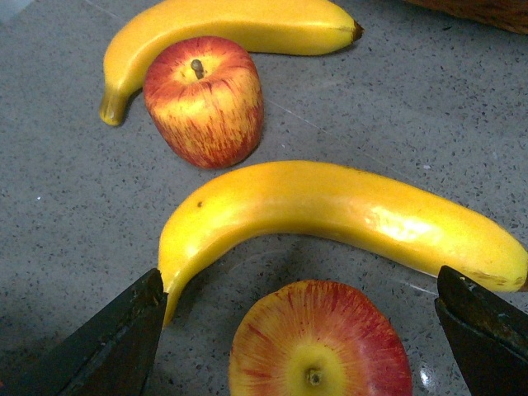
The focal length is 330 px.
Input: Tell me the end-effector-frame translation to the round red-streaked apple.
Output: You'd move 1 cm right, 3 cm down and 0 cm back.
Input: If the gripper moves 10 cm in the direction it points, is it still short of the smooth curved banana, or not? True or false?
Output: false
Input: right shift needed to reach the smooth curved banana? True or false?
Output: true
